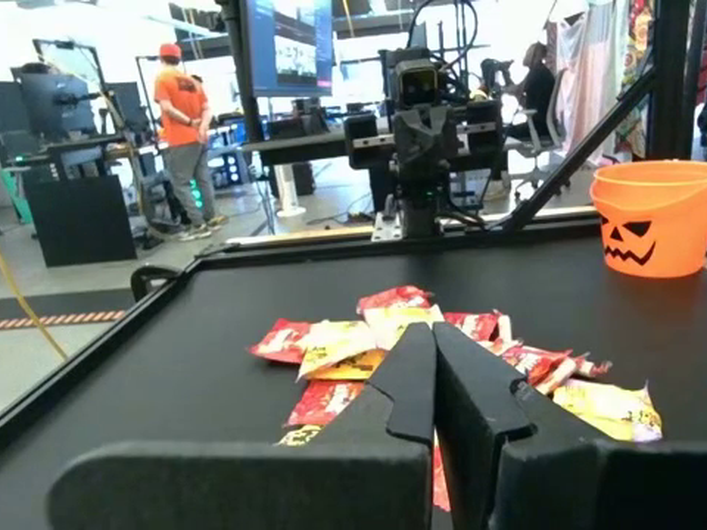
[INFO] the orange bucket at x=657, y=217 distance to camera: 0.52 m.
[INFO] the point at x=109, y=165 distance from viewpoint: 4.12 m.
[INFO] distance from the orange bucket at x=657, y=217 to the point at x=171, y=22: 5.48 m.
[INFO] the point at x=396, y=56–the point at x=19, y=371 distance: 2.39 m.
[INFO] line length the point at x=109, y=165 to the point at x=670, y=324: 4.45 m.
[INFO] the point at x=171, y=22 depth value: 4.94 m.
